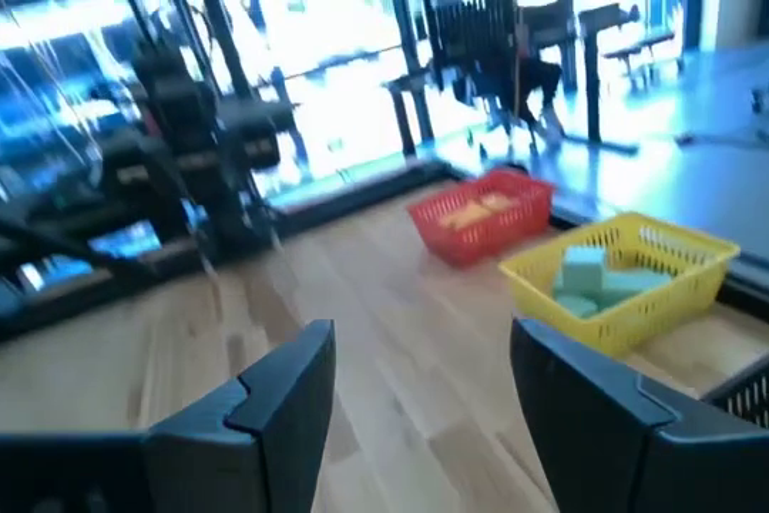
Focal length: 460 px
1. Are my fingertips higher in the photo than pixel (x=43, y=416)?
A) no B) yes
B)
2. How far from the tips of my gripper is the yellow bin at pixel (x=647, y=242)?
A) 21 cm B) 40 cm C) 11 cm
B)
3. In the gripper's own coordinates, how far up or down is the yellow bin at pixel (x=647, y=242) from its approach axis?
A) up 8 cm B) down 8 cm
B)
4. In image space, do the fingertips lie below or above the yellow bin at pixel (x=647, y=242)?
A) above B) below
B)
